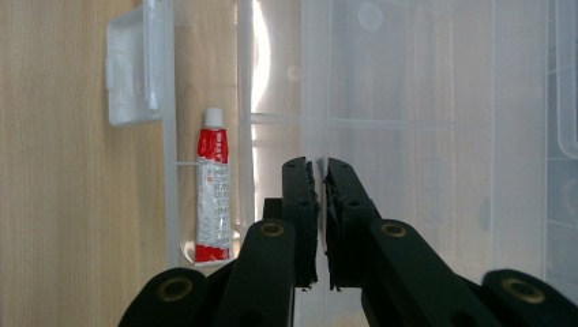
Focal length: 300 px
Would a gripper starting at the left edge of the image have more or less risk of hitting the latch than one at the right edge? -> More
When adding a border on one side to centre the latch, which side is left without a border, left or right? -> Right
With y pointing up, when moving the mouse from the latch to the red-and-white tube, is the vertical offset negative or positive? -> Negative
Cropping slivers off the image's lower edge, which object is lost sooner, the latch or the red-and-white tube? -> The red-and-white tube
